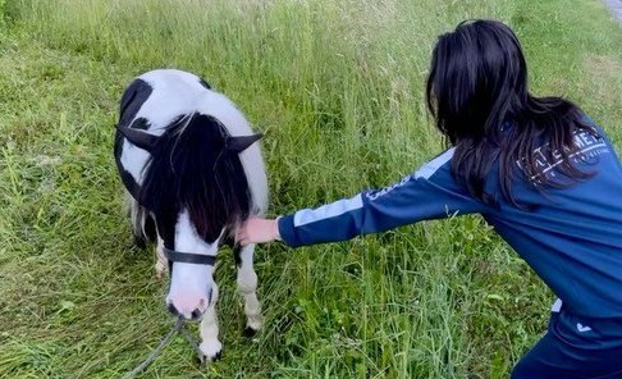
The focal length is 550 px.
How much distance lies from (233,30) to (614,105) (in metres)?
3.58

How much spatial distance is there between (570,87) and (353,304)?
4.11 m

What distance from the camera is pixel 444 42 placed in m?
1.64

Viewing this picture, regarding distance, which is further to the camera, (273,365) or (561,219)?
(273,365)

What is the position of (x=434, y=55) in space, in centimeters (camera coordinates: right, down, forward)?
(38, -41, 166)

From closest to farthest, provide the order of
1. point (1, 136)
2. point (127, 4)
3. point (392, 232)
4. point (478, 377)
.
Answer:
point (478, 377)
point (392, 232)
point (1, 136)
point (127, 4)

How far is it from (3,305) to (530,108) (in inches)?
101

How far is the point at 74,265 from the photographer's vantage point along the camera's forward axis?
9.89 feet

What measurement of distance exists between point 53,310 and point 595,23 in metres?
9.05

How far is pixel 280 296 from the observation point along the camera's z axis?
2.63m

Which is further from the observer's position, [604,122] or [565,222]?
[604,122]

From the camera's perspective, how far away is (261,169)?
2.52m

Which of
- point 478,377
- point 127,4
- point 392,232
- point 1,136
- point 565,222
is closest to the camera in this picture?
point 565,222

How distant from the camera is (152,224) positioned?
2.26 meters

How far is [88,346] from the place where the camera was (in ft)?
8.22

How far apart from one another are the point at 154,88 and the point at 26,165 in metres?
1.39

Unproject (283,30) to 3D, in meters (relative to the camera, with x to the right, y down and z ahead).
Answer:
(-0.21, -1.21, 4.15)

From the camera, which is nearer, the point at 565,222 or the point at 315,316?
the point at 565,222

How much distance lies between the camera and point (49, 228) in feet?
10.9

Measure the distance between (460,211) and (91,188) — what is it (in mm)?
2669

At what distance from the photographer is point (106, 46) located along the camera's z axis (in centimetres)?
565

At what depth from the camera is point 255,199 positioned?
230 cm

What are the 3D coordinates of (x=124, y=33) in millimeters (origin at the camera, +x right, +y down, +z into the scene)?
(-1882, -1578, 5620)
